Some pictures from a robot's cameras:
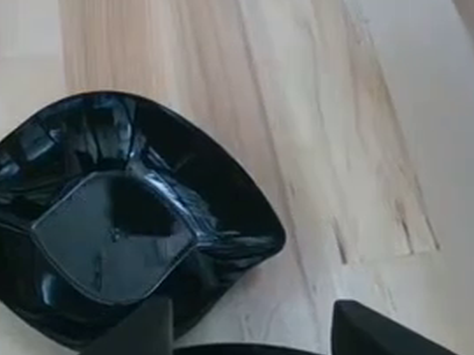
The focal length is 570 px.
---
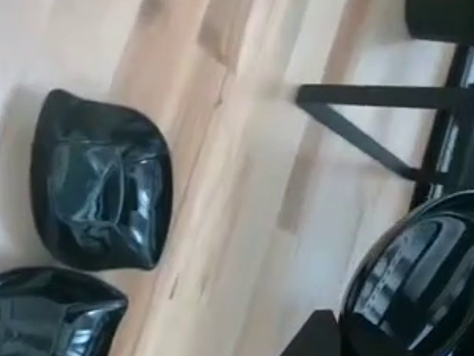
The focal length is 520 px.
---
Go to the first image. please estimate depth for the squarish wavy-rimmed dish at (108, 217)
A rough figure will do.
It's roughly 0.18 metres from the lens.
